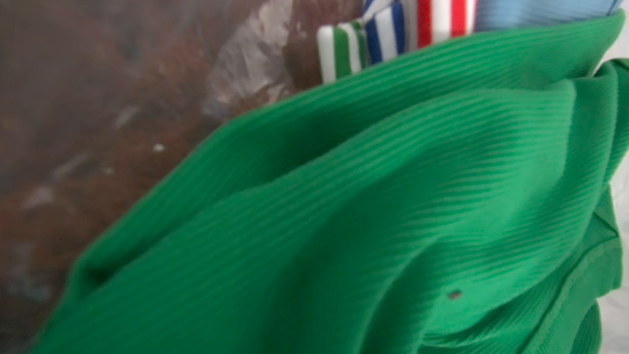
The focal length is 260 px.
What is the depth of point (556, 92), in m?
0.074
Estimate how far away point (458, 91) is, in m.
0.069
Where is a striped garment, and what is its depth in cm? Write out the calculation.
Pixel: (341, 40)
Edge pixels: (319, 54), (366, 48)
Size in the image = √((366 − 319)² + (54 − 48)²) = 47 px
True size ≈ 1.3 cm
Depth = focal length × true size / size in the image = 260 × 1.3 / 47 = 7.2 cm
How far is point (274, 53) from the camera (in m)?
0.067
